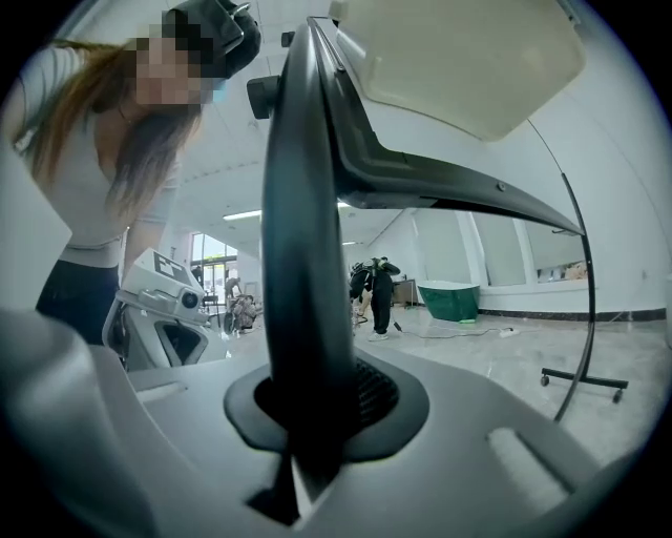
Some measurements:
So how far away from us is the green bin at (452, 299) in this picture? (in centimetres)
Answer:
It's about 193.5 cm away.
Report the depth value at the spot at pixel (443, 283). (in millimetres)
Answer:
Close to 2511 mm.
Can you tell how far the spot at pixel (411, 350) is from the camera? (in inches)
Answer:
Approximately 55.8 in.
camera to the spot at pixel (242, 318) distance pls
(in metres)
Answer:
Roughly 2.605 m.
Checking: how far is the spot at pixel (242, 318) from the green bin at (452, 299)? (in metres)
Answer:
3.485 m
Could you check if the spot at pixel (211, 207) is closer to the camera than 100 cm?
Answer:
nope
